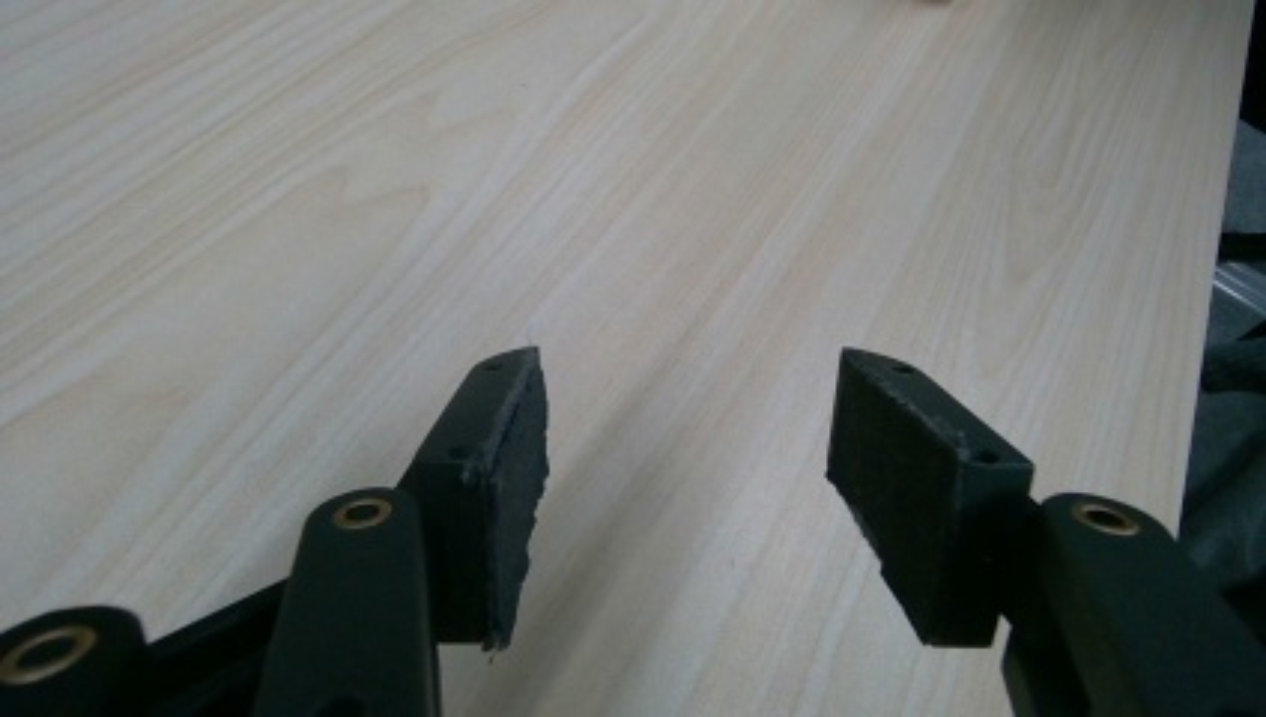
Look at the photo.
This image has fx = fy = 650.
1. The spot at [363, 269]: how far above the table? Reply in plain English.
Measured up from the table, the spot at [363, 269] is at 0 millimeters.
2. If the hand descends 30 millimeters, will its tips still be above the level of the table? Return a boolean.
true
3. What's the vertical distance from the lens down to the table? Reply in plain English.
The camera is 156 millimeters above the table.
